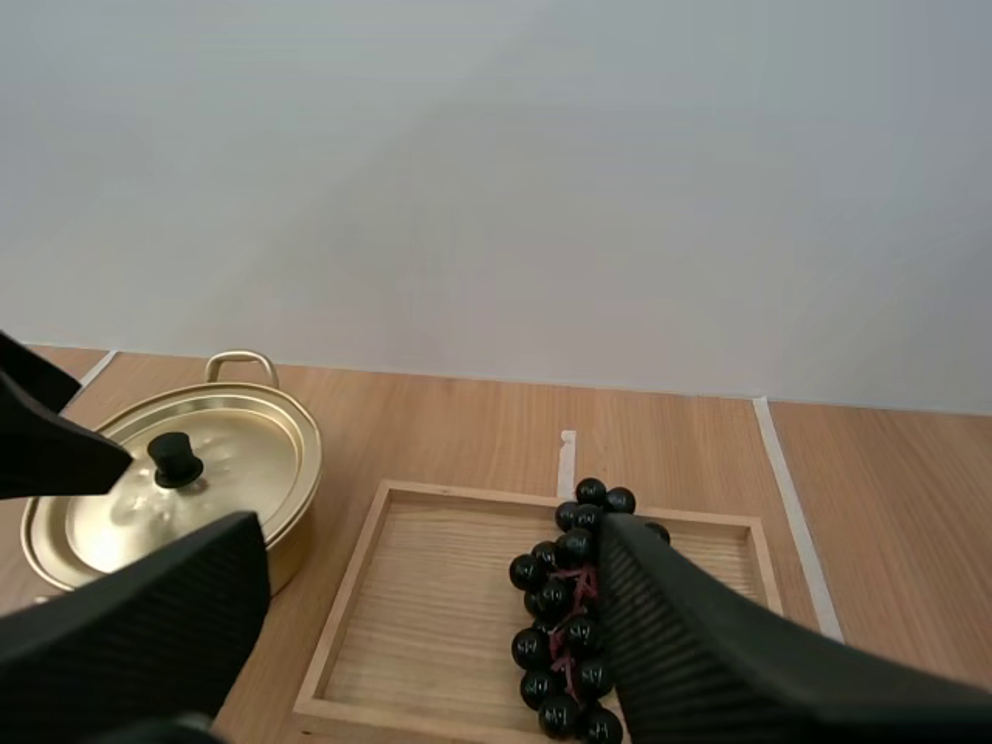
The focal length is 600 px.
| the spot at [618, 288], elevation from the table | 10.2 centimeters. |
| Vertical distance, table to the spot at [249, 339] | 2.7 centimeters. |
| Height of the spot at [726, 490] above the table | 0.0 centimeters. |
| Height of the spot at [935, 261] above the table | 13.9 centimeters. |
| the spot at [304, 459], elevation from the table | 7.6 centimeters. |
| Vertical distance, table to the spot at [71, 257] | 10.5 centimeters. |
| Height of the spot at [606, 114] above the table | 23.3 centimeters. |
